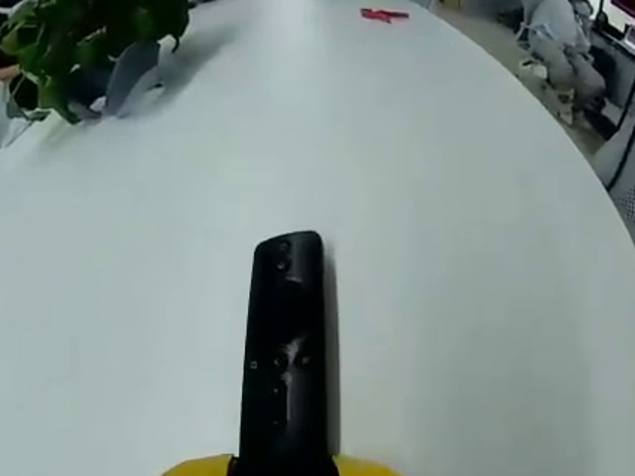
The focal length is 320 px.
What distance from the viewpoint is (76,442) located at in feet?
0.367

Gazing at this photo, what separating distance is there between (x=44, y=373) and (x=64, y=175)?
9.83 inches

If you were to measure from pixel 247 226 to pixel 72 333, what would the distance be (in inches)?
5.50

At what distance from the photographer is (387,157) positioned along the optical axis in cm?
21.7

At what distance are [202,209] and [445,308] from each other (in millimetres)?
162

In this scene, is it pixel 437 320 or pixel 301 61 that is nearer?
pixel 437 320

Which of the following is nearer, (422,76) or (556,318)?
(556,318)

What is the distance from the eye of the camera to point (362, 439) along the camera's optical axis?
4.46 inches

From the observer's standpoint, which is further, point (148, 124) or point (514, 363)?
point (148, 124)

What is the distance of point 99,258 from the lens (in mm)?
191

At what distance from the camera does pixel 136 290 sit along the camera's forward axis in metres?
0.170

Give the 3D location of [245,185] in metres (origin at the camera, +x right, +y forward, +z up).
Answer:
(-0.048, 0.212, 0.037)

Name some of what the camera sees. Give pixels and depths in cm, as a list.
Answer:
- round white table [493, 260]: 16.1 cm
- long black plastic remote control [284, 394]: 10.7 cm

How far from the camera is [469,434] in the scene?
108 millimetres

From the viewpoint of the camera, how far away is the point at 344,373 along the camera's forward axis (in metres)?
0.132

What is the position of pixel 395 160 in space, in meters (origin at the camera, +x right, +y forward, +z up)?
(0.055, 0.215, 0.056)

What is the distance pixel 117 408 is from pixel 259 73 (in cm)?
35.8

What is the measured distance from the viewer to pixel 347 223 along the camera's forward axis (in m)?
0.184
